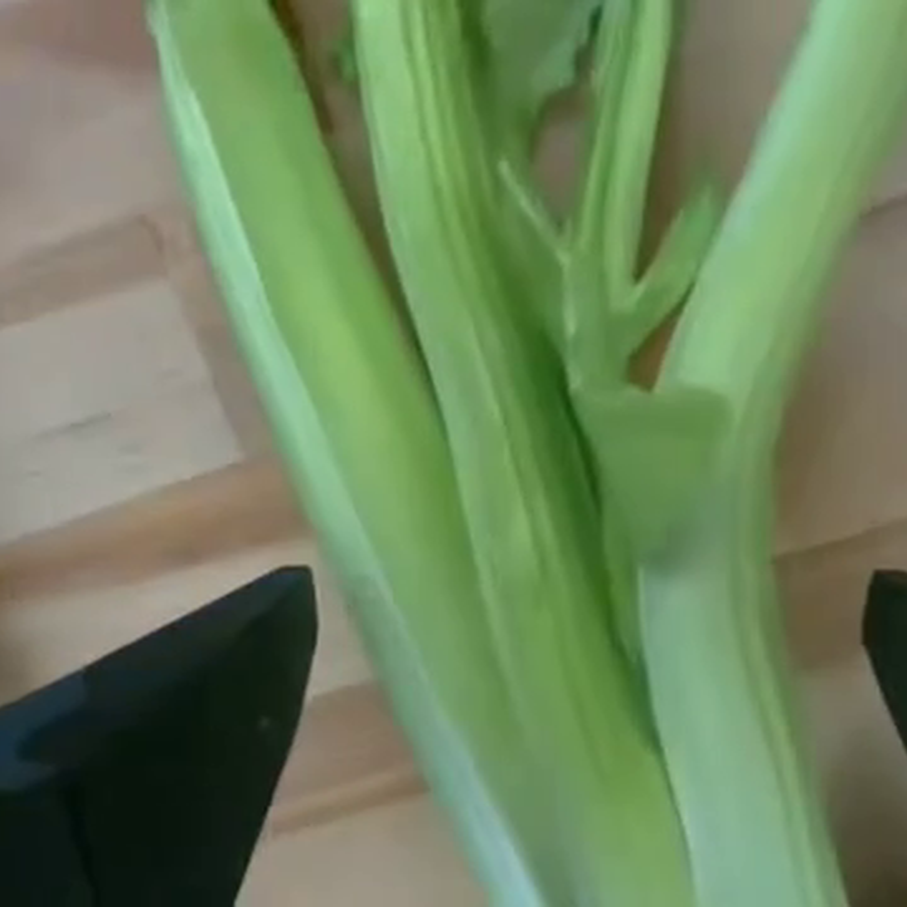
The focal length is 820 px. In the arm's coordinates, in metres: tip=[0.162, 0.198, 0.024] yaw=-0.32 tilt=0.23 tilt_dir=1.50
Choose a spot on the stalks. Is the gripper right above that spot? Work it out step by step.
Stalks: pixel (540, 507)
Going straight down, the gripper lands at: (596, 604)
Gap right in the picture ≈ -0.007 m
Gap up in the picture ≈ 0.015 m
Picture right, in the arm's axes = (cos(yaw), sin(yaw)) = (cos(-0.32), sin(-0.32)) = (0.949, -0.315)
Picture up, in the arm's axes = (-sin(yaw), cos(yaw)) = (0.315, 0.949)
Move = gap right × picture right + gap up × picture up = -0.007 × (0.949, -0.315) + 0.015 × (0.315, 0.949) = (-0.002, 0.016) m
Goal = tip + move = (0.162, 0.198) + (-0.002, 0.016) = (0.160, 0.214) m
Distance to move = √((-0.002)² + 0.016²) = 0.016 m
Lined up (within 0.02 m)? 0.016 < 0.02, so yes
